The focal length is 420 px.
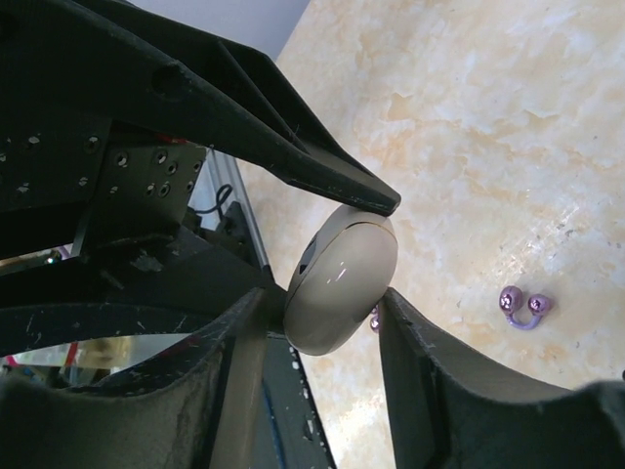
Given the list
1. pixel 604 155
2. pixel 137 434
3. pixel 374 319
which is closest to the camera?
pixel 137 434

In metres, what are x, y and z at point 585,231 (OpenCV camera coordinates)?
(0.163, -0.002, 0.242)

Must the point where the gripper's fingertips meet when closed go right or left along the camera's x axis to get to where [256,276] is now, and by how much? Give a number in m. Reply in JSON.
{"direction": "left", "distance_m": 0.027}

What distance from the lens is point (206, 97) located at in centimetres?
10.7

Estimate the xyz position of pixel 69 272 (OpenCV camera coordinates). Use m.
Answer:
(-0.077, 0.012, 0.137)

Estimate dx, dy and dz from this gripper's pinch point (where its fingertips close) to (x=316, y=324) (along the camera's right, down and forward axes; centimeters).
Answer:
(-0.2, 0.7, -1.5)

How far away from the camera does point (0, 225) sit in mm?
129

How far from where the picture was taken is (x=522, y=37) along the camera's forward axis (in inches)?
12.23

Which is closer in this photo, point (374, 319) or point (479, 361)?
point (479, 361)

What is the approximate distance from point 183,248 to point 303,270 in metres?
0.06

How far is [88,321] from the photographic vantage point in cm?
13.1

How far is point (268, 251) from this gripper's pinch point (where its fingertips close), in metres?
0.40

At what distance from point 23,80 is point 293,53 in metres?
0.59

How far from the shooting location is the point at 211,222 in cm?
70.1

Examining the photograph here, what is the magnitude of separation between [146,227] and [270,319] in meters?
0.06

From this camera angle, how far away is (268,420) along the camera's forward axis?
443 millimetres

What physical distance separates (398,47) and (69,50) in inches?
15.69

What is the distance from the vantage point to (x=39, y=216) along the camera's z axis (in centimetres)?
13.5

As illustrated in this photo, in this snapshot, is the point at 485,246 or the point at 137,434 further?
the point at 485,246

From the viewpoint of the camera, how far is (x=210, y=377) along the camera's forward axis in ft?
0.26

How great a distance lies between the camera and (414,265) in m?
0.34

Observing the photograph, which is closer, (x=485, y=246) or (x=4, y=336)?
(x=4, y=336)

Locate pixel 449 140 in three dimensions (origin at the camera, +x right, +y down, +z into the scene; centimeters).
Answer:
(11.4, -7.8, 34.5)

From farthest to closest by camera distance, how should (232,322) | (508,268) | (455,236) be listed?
(455,236) → (508,268) → (232,322)

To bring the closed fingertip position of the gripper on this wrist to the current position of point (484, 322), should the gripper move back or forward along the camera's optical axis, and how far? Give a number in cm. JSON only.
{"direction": "forward", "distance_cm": 13.2}

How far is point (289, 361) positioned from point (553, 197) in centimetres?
29.9

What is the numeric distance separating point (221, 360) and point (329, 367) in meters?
0.33
